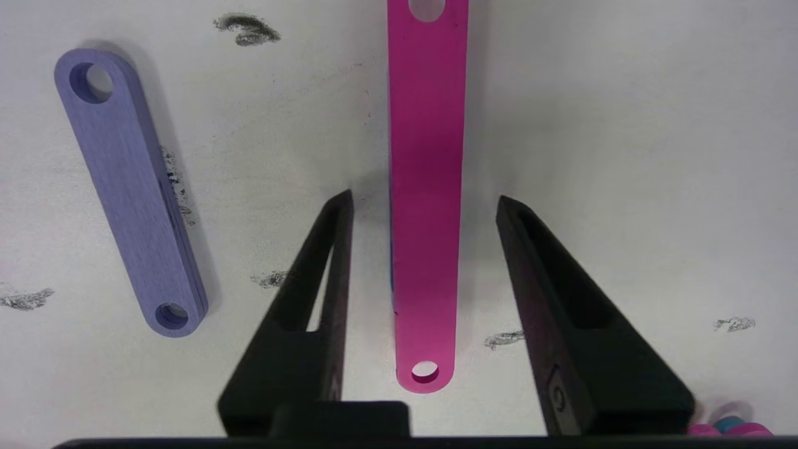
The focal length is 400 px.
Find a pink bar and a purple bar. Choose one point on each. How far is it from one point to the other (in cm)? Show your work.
Pink bar: pixel (427, 186), depth ≈ 11.2 cm
Purple bar: pixel (127, 186), depth ≈ 11.4 cm
Gap across the image ≈ 8.5 cm
Depth gap = 11.4 − 11.2 = 0.2 cm
Straight-line distance = √(gap across the image² + depth gap²) = √(8.5² + 0.2²) = 8.5 cm
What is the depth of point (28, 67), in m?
0.110
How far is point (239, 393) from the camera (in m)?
0.065
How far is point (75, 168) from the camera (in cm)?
12.0
